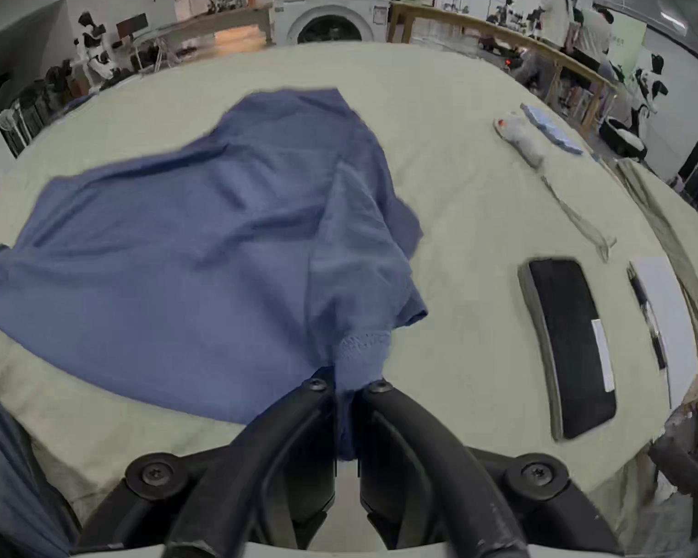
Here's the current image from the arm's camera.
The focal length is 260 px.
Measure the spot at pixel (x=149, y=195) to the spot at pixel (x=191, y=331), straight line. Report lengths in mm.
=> roughly 192 millimeters
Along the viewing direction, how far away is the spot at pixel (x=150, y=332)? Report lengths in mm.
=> roughly 173 millimeters
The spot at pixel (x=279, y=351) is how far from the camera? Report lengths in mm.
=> roughly 173 millimeters
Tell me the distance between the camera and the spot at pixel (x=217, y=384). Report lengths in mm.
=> roughly 162 millimeters
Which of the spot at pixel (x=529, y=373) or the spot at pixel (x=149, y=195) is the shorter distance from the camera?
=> the spot at pixel (x=529, y=373)
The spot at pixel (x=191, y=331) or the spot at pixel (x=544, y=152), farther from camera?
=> the spot at pixel (x=544, y=152)
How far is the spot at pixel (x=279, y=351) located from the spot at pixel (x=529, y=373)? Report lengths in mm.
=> roughly 189 millimeters
